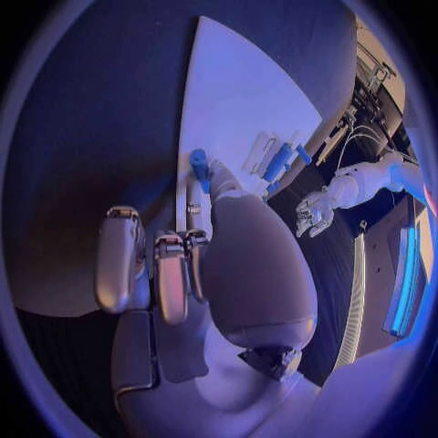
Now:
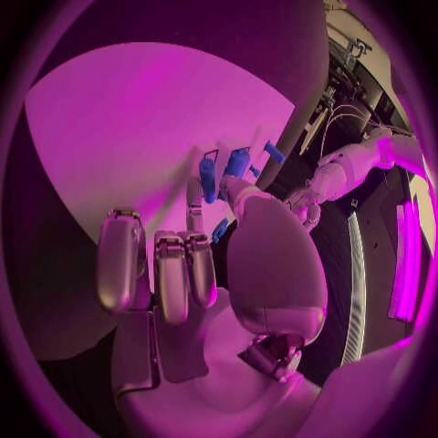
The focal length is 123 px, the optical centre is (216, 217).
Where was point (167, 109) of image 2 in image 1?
[261, 94]
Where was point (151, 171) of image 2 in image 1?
[236, 132]
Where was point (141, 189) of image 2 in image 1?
[225, 144]
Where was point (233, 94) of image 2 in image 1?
[291, 99]
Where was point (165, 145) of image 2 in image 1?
[250, 118]
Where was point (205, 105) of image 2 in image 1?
[277, 101]
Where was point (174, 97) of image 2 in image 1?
[266, 89]
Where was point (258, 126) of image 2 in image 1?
[297, 127]
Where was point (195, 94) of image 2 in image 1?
[275, 92]
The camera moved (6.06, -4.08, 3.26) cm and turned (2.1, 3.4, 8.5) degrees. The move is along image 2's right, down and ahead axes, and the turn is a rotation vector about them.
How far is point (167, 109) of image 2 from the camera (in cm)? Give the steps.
In image 1: (261, 94)
Lens distortion: too large to triangulate
Estimated depth ~ 7.2 cm
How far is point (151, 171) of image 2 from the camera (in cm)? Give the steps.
In image 1: (236, 132)
Lens distortion: too large to triangulate
Estimated depth ~ 9.5 cm
